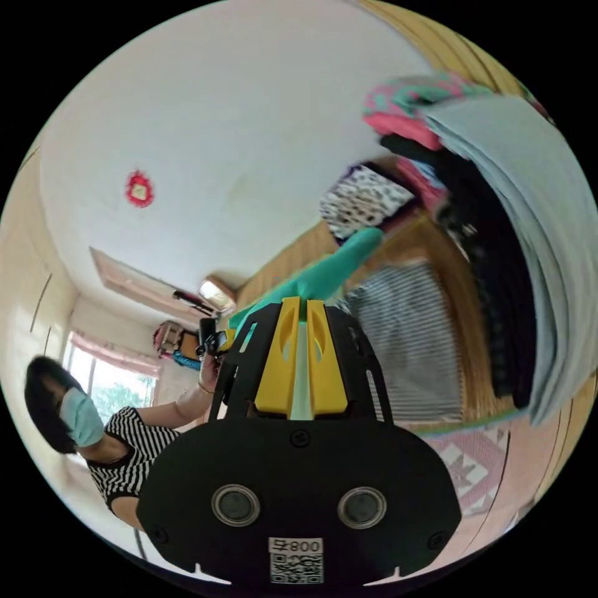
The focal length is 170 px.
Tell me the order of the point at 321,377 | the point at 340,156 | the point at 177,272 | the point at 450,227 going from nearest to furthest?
the point at 321,377 < the point at 450,227 < the point at 340,156 < the point at 177,272

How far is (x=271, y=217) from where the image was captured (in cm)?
86.2

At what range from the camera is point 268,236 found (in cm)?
99.0

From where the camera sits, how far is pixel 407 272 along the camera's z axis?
15.54 inches

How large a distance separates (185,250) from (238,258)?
1.359ft

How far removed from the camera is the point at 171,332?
224.3 centimetres

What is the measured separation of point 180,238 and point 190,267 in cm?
33.3

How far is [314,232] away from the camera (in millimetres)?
872

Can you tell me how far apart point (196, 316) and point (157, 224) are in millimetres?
1766

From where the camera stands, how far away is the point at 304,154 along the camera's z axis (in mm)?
561

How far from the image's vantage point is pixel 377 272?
466 millimetres

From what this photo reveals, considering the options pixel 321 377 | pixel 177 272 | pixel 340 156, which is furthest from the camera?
pixel 177 272

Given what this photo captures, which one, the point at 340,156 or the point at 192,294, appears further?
the point at 192,294

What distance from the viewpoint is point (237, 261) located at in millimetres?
1207

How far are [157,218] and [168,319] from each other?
6.807ft

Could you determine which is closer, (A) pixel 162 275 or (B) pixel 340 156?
(B) pixel 340 156

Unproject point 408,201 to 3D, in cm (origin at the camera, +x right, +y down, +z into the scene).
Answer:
(28.9, -27.7, 37.1)

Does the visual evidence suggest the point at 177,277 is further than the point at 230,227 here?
Yes

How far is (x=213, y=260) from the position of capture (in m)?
1.183

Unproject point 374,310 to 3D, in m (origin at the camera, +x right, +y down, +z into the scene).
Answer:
(0.193, 0.017, 0.439)

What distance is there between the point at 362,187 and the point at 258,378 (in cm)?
66.3

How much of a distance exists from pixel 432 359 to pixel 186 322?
9.491ft

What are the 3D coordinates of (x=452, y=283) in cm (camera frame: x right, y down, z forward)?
(35.1, -4.9, 31.2)
